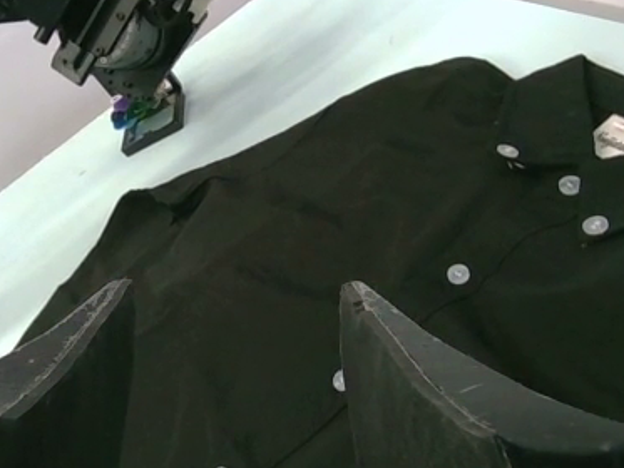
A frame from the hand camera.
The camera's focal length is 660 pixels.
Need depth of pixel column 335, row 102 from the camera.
20.2 inches
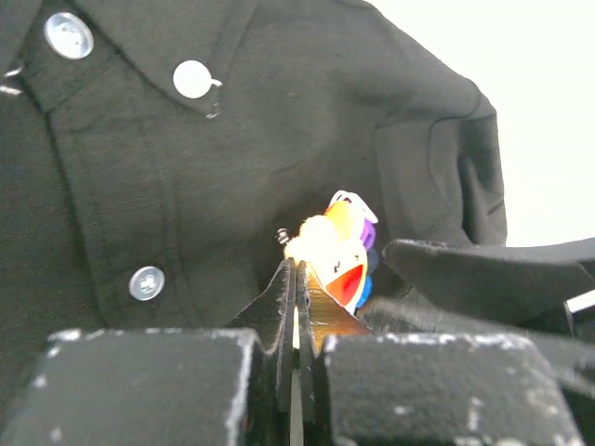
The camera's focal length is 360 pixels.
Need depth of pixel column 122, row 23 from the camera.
4.3 inches
